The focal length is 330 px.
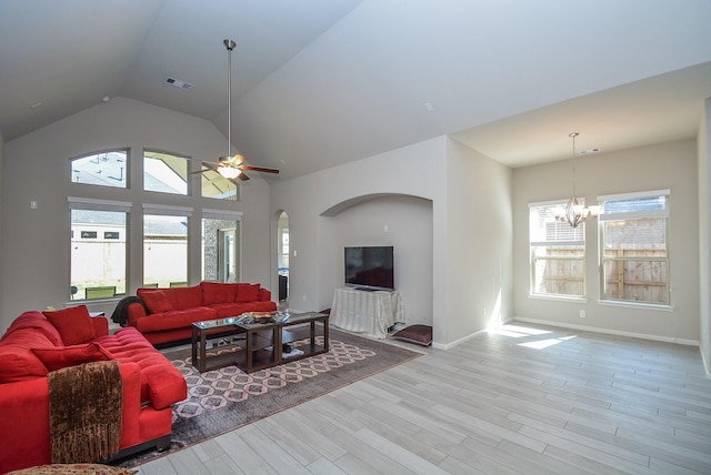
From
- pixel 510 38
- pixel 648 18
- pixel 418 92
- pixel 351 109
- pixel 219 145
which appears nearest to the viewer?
pixel 648 18

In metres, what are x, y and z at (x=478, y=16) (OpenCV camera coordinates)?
(1.23, -2.22, 3.30)

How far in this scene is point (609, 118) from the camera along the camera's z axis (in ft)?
13.9

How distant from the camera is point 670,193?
17.1 ft

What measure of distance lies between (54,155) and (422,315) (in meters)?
7.11

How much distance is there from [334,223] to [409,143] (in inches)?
110

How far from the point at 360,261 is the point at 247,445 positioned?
4.26 meters

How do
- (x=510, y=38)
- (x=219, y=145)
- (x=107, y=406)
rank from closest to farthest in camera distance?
1. (x=107, y=406)
2. (x=510, y=38)
3. (x=219, y=145)

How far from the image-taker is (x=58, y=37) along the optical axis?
10.2ft

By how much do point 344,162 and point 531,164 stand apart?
147 inches

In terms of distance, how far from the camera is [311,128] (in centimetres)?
601

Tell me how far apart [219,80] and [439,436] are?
596 cm

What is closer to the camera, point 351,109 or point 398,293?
point 351,109

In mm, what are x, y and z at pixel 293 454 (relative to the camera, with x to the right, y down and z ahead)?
(-455, 1601, 2428)

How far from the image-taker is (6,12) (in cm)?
242

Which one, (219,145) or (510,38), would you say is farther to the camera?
(219,145)

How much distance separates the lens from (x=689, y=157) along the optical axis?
16.7 feet

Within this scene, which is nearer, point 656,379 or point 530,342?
point 656,379

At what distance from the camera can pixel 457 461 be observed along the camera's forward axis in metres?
2.35

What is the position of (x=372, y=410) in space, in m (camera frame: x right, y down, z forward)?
(0.16, 1.62, 3.08)

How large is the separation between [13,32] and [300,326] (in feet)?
15.6

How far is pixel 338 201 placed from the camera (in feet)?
22.0

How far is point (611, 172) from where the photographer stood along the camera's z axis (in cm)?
577
